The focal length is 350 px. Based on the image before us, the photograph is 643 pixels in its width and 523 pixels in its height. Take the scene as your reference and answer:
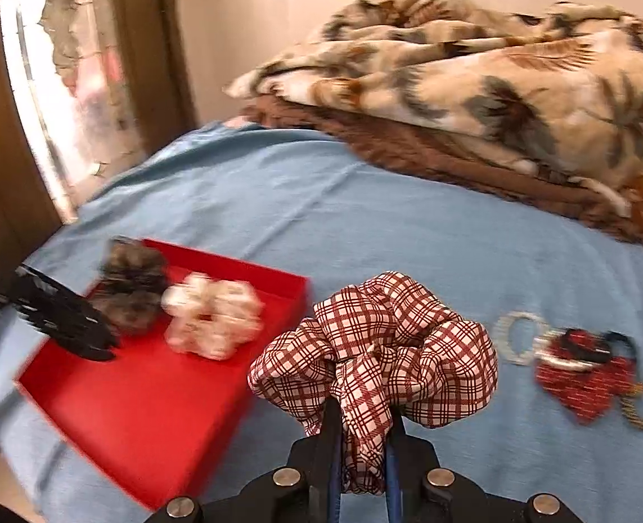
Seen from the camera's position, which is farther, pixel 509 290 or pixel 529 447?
pixel 509 290

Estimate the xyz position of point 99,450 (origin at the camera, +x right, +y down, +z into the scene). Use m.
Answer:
(-0.197, 0.148, 0.218)

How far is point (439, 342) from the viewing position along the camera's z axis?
4.28 inches

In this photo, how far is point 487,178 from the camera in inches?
19.21

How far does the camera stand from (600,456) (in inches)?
6.85

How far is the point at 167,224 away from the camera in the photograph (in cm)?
47.9

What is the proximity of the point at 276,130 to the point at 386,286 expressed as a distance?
0.582m

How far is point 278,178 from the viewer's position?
22.16 inches

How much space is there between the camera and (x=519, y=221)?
16.98 inches

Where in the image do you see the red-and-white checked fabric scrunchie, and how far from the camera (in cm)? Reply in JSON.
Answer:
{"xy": [380, 348], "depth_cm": 11.2}

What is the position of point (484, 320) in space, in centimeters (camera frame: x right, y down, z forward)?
(15.5, 5.3, 30.0)

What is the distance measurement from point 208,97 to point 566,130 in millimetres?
1154

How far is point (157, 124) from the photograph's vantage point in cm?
103.9

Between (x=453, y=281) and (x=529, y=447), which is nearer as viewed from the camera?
(x=529, y=447)

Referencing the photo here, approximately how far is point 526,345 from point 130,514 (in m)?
0.370

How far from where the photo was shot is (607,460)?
0.553ft

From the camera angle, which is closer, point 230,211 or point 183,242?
point 183,242

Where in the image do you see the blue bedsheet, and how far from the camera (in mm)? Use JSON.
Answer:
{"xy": [539, 461], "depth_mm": 187}

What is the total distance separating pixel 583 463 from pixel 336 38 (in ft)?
2.872
